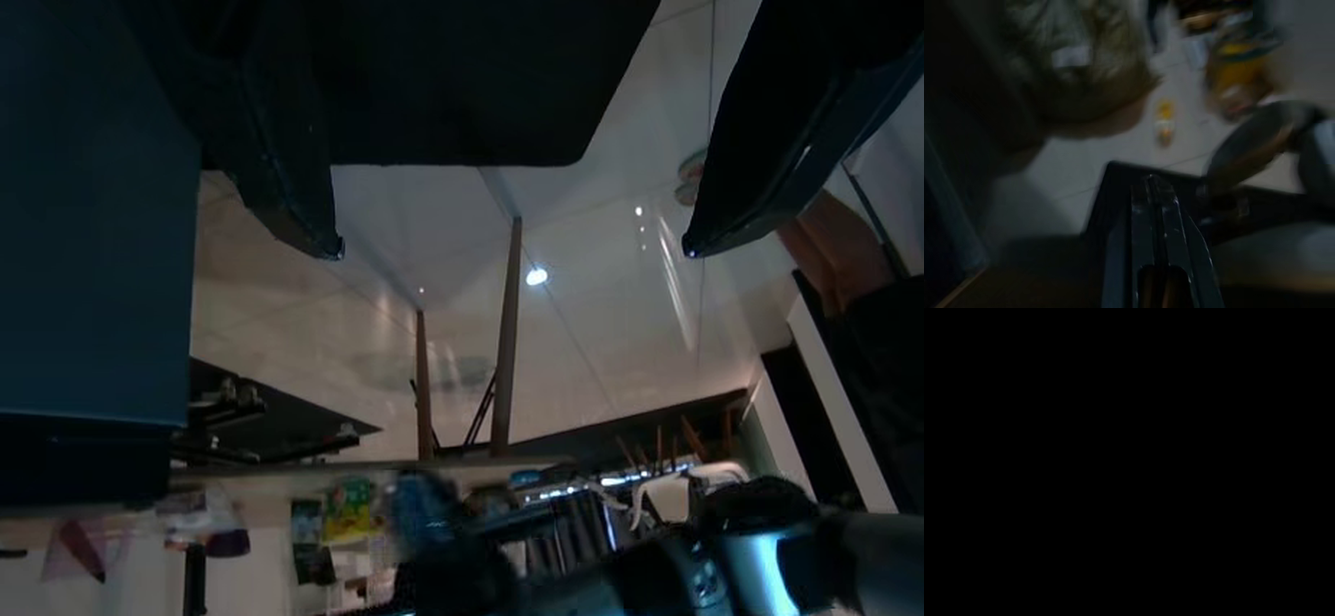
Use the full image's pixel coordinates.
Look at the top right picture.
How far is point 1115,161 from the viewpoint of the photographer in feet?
3.74

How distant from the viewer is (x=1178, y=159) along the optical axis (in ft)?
3.77

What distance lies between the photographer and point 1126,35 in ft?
3.29

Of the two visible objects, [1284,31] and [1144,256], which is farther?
[1284,31]

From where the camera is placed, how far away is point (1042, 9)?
94.4cm

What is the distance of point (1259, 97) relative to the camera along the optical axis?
4.013 ft

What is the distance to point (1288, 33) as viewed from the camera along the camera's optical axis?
1005mm

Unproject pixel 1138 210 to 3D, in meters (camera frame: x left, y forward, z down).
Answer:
(-0.003, 0.084, 0.018)

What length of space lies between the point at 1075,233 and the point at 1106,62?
2.211 ft

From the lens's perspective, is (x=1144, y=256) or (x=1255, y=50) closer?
(x=1144, y=256)

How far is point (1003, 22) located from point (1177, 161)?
88.7 centimetres

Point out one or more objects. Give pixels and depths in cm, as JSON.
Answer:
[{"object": "juice carton", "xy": [1165, 118], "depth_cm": 116.3}]

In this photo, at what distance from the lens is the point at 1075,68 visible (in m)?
0.98

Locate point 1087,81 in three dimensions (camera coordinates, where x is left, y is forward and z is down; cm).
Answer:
(16.7, 100.5, -28.5)

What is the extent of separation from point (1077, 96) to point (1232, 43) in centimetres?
66.7

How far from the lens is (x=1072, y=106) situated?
1087 millimetres

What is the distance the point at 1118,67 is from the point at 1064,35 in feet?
0.76
